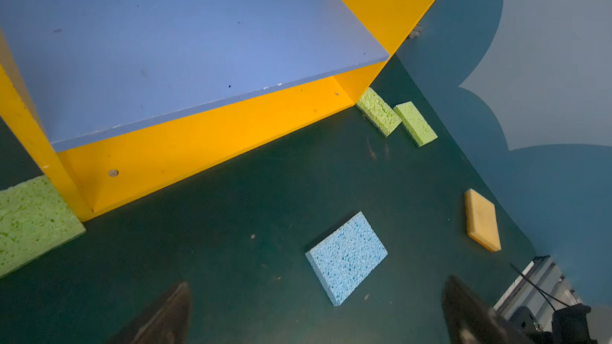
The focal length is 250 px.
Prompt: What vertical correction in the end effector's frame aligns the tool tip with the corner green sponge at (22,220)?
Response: Down: 8.3 cm

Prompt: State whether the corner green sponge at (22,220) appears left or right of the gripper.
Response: Left

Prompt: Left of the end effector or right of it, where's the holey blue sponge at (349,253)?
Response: Right

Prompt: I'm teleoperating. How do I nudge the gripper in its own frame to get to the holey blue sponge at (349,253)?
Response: Right: 5.5 cm / down: 21.8 cm / forward: 20.3 cm

